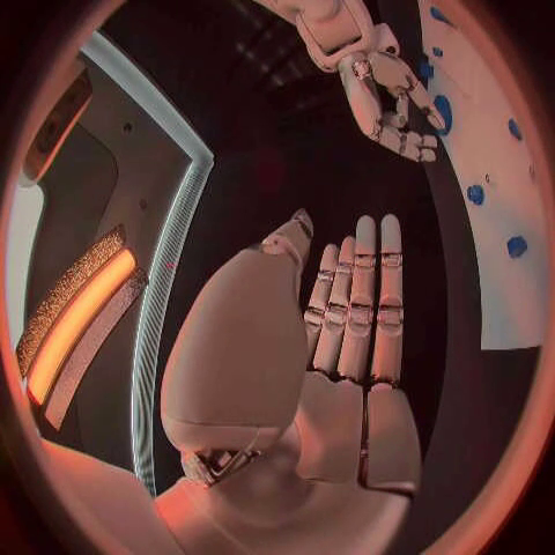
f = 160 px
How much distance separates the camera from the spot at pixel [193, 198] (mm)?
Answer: I'd estimate 1417 millimeters.
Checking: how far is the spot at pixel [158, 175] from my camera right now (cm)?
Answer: That's 116.8 centimeters.
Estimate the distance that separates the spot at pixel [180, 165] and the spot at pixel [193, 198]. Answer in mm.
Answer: approx 374 millimeters
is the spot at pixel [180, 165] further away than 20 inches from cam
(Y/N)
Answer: Y.
